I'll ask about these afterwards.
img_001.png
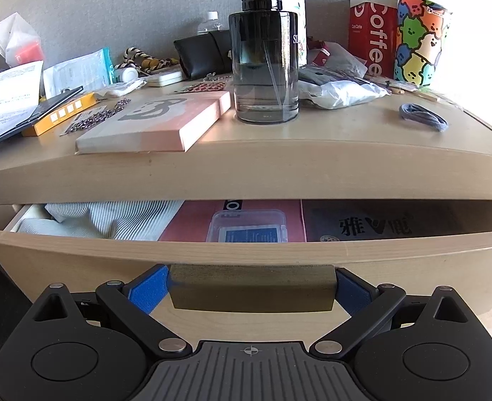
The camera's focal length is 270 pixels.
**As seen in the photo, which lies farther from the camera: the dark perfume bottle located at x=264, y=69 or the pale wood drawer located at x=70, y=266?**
the dark perfume bottle

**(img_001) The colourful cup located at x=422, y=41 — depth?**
about 10.1 inches

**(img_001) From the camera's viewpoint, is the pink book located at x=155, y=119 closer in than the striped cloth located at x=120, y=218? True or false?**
true

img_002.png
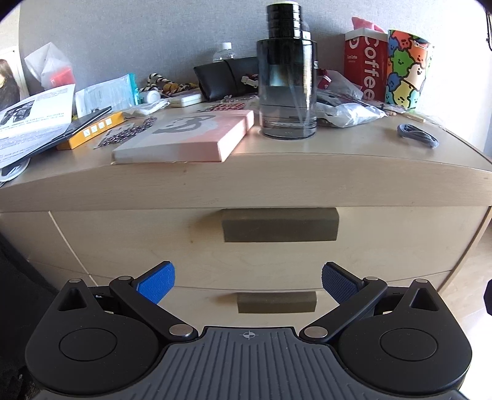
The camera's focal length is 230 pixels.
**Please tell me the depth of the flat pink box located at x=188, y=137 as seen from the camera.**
about 5.8 inches

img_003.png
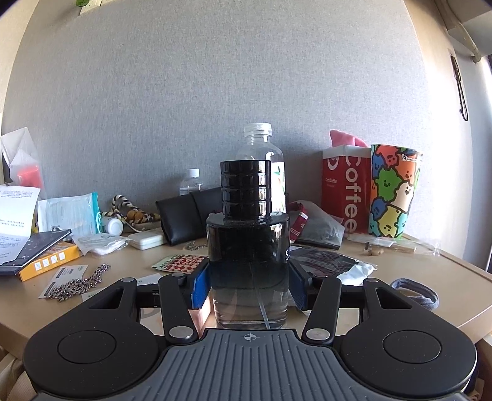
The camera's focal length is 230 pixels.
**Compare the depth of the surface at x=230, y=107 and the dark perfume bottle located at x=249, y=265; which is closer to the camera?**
the dark perfume bottle located at x=249, y=265

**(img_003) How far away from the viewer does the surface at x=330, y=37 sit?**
about 17.1 inches

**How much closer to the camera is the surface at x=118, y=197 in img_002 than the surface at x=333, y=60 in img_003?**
10.1 inches

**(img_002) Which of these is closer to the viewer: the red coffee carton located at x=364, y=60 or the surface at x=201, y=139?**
the surface at x=201, y=139

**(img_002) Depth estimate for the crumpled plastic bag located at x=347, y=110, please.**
about 6.9 inches

